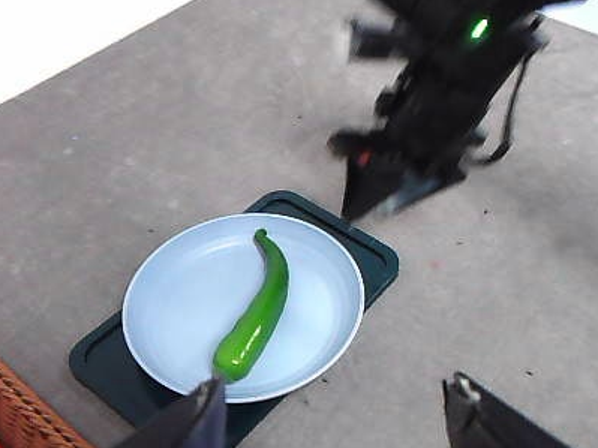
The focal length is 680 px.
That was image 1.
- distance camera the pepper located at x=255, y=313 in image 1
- approximately 56.5 centimeters
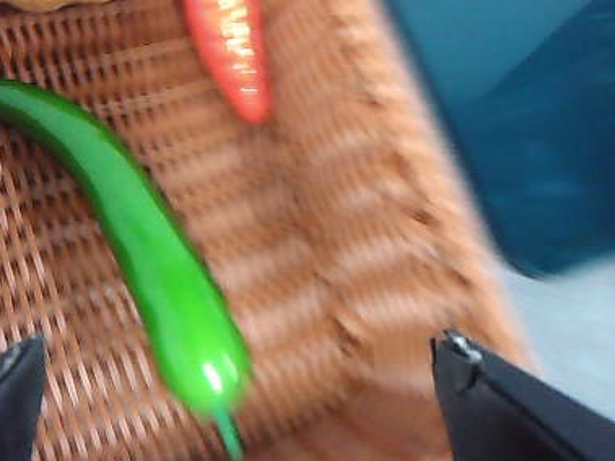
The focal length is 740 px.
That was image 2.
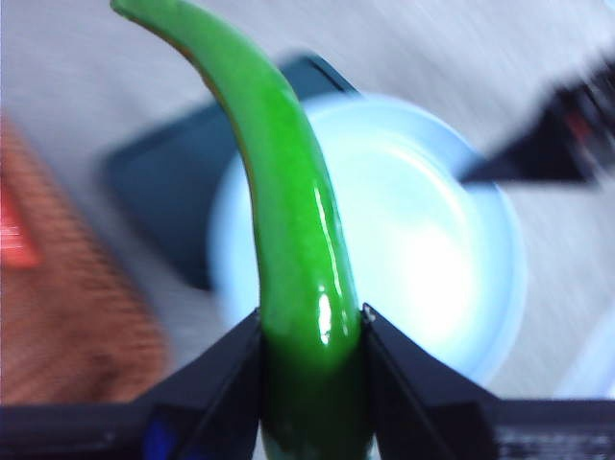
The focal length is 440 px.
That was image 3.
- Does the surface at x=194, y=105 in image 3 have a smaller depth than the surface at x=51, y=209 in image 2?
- no
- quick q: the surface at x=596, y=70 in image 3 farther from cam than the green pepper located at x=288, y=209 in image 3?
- yes
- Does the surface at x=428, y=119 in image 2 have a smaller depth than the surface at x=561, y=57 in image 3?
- yes
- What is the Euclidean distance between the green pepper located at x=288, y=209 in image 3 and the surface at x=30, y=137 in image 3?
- approximately 38.8 centimeters
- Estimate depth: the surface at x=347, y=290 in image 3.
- approximately 11.6 centimeters
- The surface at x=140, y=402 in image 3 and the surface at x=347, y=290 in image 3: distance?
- approximately 5.7 centimeters
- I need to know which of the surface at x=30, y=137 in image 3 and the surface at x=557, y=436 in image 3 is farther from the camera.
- the surface at x=30, y=137 in image 3
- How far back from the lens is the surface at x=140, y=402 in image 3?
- approximately 7.9 centimeters
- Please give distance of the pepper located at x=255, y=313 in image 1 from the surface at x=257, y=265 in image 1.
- approximately 7.6 centimeters
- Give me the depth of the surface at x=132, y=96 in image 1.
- approximately 82.8 centimeters
